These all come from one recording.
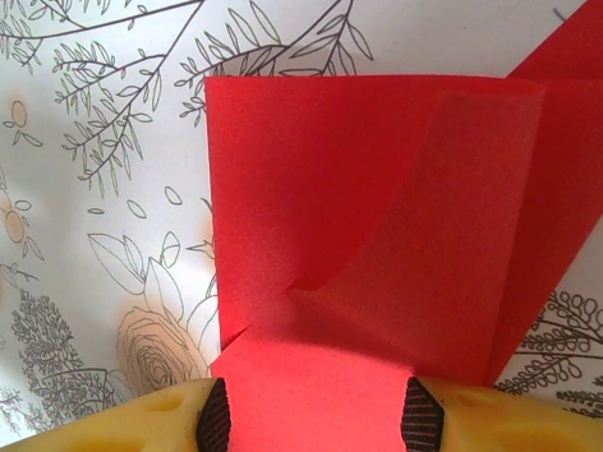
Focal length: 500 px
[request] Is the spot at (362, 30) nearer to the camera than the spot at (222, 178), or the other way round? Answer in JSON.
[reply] {"value": "spot at (362, 30)"}
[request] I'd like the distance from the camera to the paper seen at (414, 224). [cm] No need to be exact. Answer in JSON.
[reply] {"value_cm": 8}
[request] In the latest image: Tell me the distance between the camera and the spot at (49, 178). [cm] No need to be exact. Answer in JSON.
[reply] {"value_cm": 15}
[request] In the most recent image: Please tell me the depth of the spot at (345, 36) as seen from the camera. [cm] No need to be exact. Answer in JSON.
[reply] {"value_cm": 8}
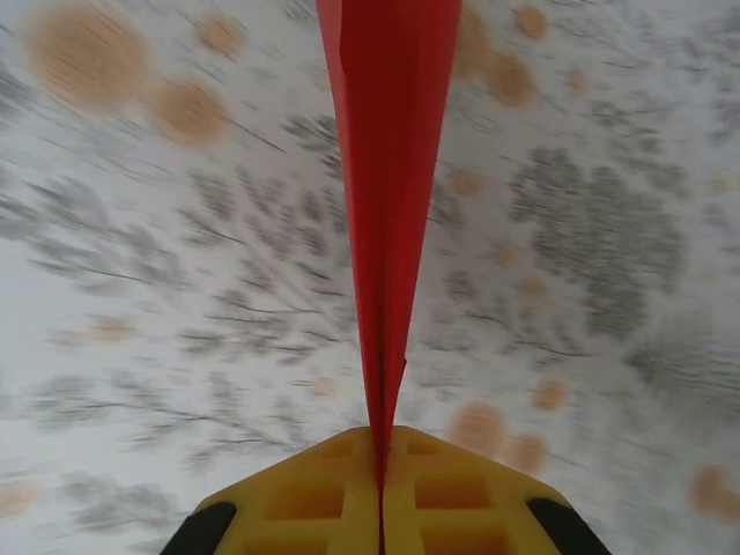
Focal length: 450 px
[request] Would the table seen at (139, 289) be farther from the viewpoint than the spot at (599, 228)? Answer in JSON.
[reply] {"value": false}
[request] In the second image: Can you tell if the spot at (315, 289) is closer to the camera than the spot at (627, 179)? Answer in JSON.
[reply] {"value": true}
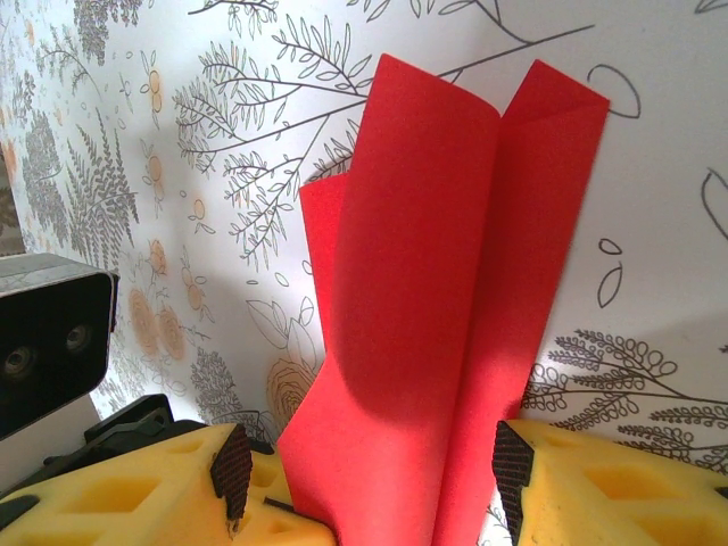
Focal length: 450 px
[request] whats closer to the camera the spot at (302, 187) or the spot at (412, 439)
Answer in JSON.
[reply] {"value": "spot at (412, 439)"}
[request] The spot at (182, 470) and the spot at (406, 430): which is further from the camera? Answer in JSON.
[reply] {"value": "spot at (406, 430)"}
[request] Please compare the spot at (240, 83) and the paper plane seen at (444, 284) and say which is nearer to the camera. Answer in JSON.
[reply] {"value": "paper plane seen at (444, 284)"}
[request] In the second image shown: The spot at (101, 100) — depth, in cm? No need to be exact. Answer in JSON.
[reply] {"value_cm": 18}
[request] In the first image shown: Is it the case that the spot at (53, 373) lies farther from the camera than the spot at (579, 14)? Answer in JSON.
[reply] {"value": true}
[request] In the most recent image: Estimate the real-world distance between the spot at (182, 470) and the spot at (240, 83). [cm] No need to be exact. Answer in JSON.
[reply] {"value_cm": 12}
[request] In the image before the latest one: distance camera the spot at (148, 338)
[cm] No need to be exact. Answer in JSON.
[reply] {"value_cm": 19}
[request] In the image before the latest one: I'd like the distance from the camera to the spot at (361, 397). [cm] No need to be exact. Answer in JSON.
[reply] {"value_cm": 23}
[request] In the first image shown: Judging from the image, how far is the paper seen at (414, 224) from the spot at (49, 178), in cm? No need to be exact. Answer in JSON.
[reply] {"value_cm": 12}
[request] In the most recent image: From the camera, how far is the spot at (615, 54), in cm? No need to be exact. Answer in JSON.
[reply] {"value_cm": 7}
